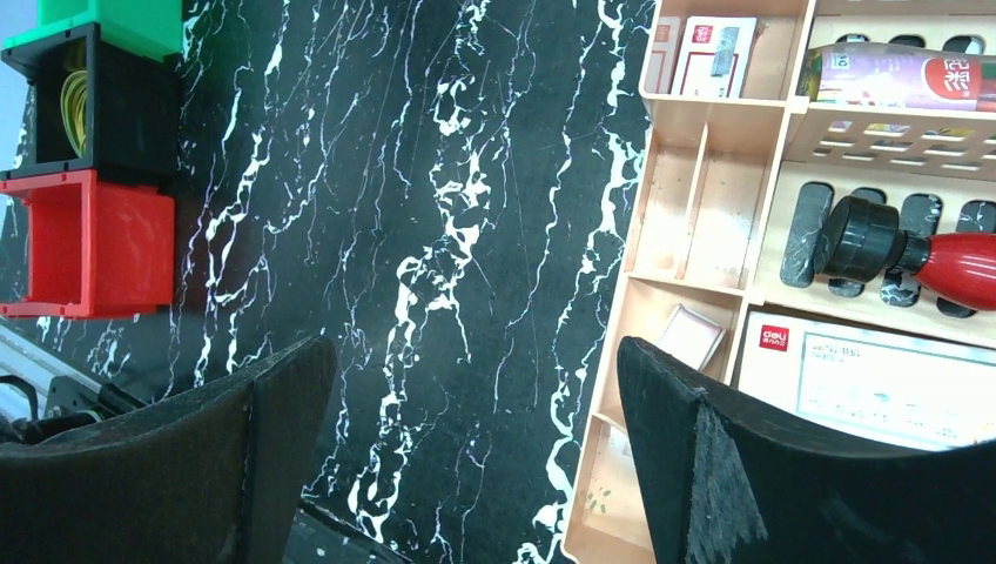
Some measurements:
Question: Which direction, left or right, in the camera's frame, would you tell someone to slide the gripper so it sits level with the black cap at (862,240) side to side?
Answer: Right.

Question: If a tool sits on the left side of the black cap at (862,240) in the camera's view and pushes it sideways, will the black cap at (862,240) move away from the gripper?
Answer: Yes.

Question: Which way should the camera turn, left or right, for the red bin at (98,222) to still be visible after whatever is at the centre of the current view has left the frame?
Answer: Left.

